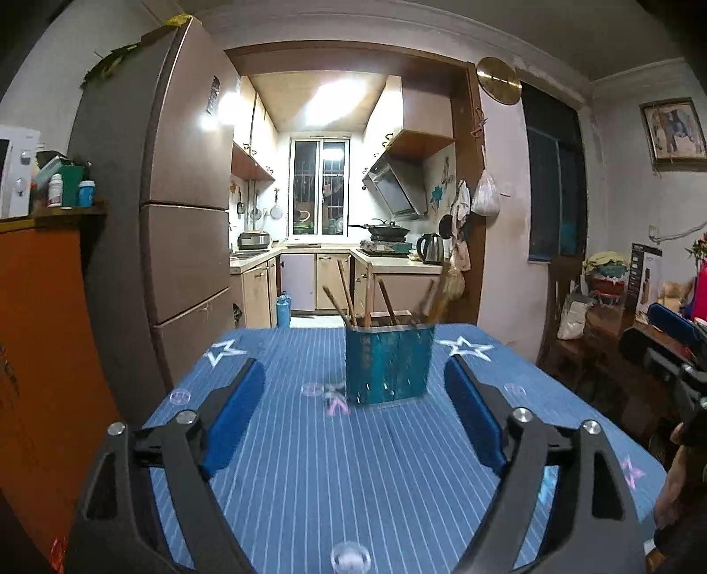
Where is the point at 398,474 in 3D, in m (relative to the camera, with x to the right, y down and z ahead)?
(0.053, 0.224, 0.275)

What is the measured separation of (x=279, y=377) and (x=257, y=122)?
2.406 meters

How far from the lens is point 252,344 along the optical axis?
2.150ft

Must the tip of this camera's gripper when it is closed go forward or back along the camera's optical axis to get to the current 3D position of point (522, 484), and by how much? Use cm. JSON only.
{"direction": "back", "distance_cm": 8.7}

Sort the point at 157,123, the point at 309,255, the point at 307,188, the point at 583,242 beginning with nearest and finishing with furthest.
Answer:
the point at 157,123 < the point at 583,242 < the point at 309,255 < the point at 307,188

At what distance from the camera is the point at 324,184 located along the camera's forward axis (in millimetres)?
3390

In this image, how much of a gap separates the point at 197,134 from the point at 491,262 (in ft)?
5.003

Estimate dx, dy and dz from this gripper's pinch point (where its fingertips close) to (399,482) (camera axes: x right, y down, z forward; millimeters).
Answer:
(53, 192, 131)

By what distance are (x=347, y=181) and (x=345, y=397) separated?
133.39 inches

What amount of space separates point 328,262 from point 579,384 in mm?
2647

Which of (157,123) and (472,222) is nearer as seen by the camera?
(157,123)

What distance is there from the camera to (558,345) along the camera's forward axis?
1.385 meters

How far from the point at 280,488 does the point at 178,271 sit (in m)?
0.733

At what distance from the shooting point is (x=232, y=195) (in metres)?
2.602

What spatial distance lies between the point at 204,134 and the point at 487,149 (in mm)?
1399

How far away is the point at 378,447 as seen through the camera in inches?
12.80

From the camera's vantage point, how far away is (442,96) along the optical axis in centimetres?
140.9

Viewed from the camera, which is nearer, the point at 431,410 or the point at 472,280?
the point at 431,410

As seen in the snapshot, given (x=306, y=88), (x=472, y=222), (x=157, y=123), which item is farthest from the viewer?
(x=306, y=88)

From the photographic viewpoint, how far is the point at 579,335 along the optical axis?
1.314 m

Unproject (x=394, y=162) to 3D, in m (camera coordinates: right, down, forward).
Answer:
(0.325, -1.066, 2.052)

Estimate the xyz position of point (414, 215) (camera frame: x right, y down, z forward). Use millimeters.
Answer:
(513, -663, 2255)

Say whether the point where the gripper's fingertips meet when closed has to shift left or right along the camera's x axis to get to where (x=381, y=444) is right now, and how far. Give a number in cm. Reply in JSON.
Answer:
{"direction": "right", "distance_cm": 3.6}

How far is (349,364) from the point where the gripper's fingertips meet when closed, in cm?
30.0

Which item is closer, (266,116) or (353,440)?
(353,440)

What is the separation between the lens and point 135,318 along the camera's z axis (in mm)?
615

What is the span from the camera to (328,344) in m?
0.670
